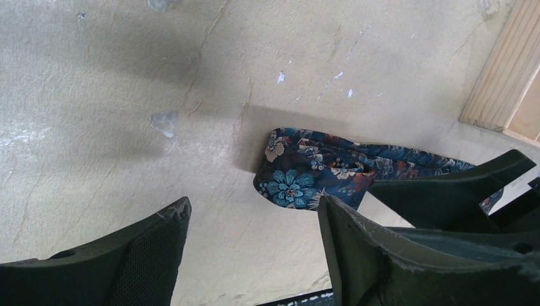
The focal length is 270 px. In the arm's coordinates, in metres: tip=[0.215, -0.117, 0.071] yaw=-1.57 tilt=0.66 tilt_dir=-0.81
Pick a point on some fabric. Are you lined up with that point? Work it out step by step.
Fabric: at (316, 165)
Going straight down, the gripper lands at: (220, 160)
Offset right in the picture ≈ 0.048 m
Offset up in the picture ≈ 0.006 m
Picture right, in the arm's axes = (cos(yaw), sin(yaw)) = (cos(-1.57), sin(-1.57)) = (0.001, -1.000)
Picture up, in the arm's axes = (-sin(yaw), cos(yaw)) = (1.000, 0.001)
Move = offset right · picture right + offset up · picture up = 0.048 · (0.001, -1.000) + 0.006 · (1.000, 0.001) = (0.006, -0.048) m
New position = tip + move = (0.215, -0.117) + (0.006, -0.048) = (0.221, -0.165) m
Length of the move = √(0.006² + (-0.048)²) = 0.048 m
Lined up (within 0.02 m)? 0.048 ≥ 0.02, so no
